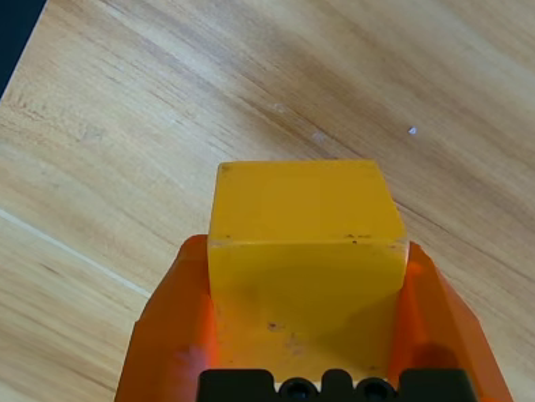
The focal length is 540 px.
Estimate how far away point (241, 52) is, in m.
0.19
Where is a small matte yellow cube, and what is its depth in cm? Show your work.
Pixel: (308, 245)
Edge pixels: (210, 272), (405, 269)
Size in pixels = √((405 - 210)² + (272 - 269)²) = 195 px
Physical size ≈ 4.1 cm
Distance from the camera = focal length · physical size / size in pixels = 540 · 4.1 / 195 = 11.4 cm
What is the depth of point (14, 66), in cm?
19.1
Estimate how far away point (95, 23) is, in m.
0.18
